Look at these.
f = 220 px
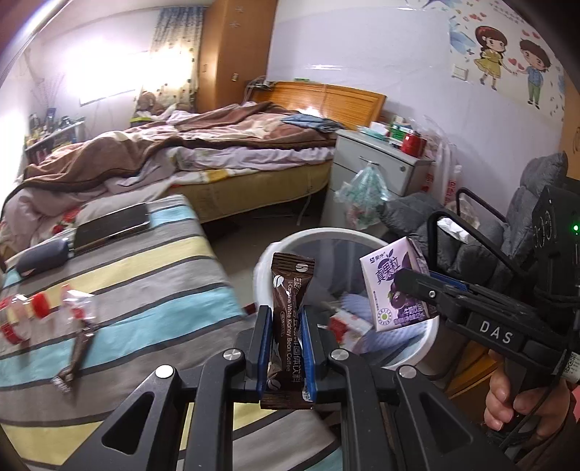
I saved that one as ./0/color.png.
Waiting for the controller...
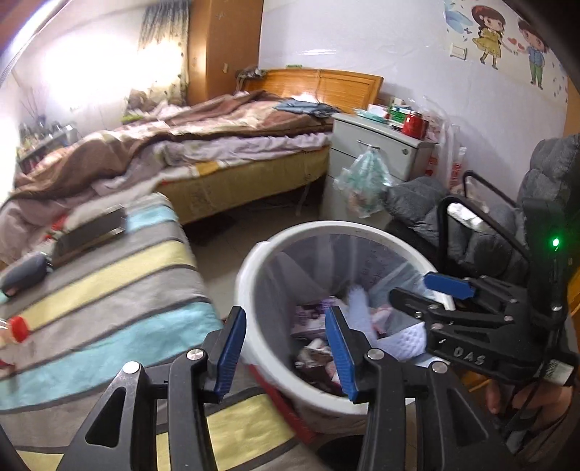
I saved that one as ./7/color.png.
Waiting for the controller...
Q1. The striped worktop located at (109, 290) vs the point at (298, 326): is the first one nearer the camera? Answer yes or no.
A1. yes

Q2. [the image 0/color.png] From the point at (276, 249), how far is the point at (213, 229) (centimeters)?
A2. Best guess: 91.7 centimeters.

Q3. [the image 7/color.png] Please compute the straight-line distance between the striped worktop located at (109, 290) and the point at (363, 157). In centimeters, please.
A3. Around 85.7 centimeters.

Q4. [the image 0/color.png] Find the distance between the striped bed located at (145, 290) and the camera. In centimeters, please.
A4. Looks like 21.9 centimeters.

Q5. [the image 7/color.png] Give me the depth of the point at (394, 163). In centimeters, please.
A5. Maybe 70.6 centimeters.

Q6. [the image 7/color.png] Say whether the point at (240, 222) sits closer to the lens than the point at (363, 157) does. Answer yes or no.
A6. no

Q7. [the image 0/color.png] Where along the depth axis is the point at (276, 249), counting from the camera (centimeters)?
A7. The depth is 29.5 centimeters.

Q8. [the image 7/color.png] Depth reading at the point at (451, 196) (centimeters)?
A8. It's roughly 32.4 centimeters from the lens.

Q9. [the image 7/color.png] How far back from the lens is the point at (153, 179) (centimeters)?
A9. Its depth is about 61.5 centimeters.

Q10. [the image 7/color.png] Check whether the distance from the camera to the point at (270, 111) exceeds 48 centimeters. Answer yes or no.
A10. yes

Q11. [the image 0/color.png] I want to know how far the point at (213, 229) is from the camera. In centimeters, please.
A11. 112.4 centimeters.

